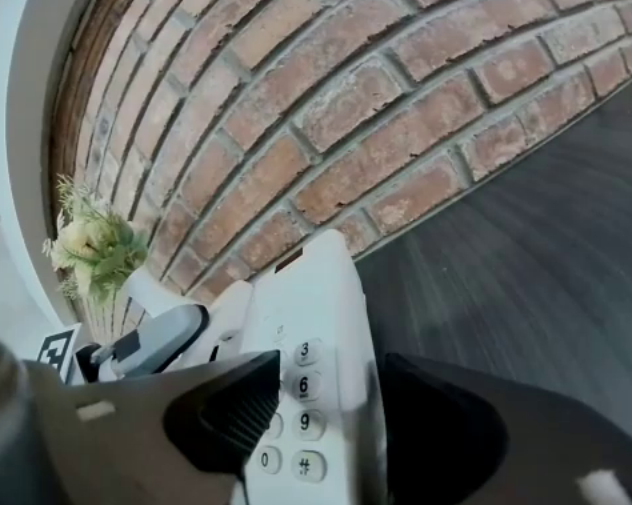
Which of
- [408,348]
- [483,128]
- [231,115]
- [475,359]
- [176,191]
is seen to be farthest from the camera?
[176,191]

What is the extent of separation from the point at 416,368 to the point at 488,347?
53 mm

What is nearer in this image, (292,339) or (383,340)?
(292,339)

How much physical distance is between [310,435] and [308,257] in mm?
104

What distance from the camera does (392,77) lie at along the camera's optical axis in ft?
0.495

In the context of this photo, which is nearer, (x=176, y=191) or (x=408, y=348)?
(x=408, y=348)

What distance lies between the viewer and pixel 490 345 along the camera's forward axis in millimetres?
77

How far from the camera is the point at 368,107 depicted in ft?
0.559

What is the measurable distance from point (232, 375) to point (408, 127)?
9.28 inches

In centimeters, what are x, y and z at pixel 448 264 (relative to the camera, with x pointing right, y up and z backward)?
(10.4, -0.9, -13.9)

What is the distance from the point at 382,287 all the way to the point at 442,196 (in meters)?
0.124

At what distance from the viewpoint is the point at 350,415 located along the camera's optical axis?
0.233 feet

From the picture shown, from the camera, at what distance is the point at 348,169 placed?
207 millimetres

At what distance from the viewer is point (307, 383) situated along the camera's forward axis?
92 mm

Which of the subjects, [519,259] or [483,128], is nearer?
[519,259]

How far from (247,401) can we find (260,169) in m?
0.226

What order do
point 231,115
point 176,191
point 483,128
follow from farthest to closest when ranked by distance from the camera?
point 176,191 > point 231,115 > point 483,128

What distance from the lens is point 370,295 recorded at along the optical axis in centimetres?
18.3

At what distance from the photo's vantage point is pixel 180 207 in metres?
0.275

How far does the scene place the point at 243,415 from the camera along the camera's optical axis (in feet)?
0.207

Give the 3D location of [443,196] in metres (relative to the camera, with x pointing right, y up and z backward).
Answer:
(0.140, 0.063, -0.195)

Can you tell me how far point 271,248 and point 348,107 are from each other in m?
0.197

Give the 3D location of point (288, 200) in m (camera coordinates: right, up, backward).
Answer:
(-0.033, 0.062, -0.239)
